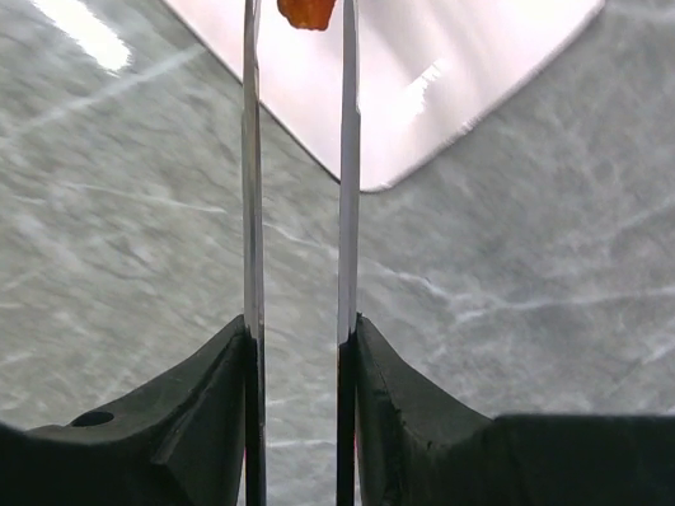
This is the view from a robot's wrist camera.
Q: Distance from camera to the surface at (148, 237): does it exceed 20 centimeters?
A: yes
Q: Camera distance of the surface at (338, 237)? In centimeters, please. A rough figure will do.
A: approximately 30 centimeters
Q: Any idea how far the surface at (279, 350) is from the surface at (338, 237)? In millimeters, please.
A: approximately 95 millimeters
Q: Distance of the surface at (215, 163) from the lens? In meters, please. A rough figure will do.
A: approximately 0.28 meters
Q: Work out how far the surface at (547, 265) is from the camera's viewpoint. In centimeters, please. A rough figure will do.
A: approximately 32 centimeters
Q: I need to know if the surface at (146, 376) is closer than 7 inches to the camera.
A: no
